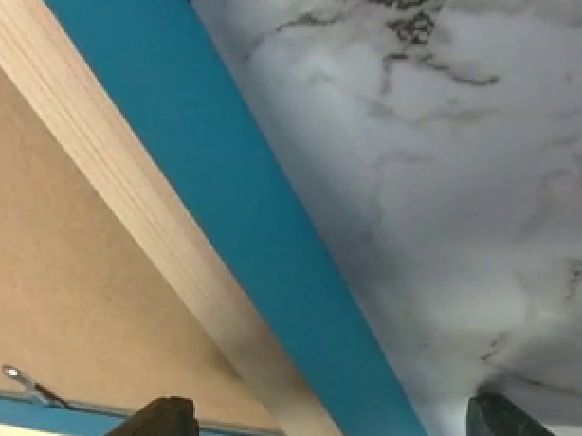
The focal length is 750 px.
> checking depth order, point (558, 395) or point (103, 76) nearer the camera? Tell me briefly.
Point (103, 76) is closer to the camera.
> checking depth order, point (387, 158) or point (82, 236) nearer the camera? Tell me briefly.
Point (387, 158) is closer to the camera.
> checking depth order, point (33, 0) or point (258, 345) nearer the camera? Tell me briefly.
Point (33, 0) is closer to the camera.
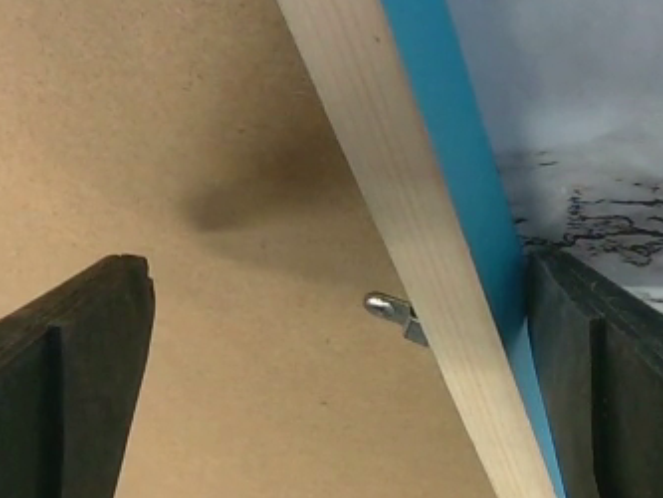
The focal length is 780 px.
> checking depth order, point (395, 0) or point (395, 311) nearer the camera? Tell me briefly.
Point (395, 0) is closer to the camera.
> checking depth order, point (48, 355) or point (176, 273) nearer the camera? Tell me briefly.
Point (48, 355) is closer to the camera.
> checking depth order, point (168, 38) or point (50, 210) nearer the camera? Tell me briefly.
Point (168, 38) is closer to the camera.
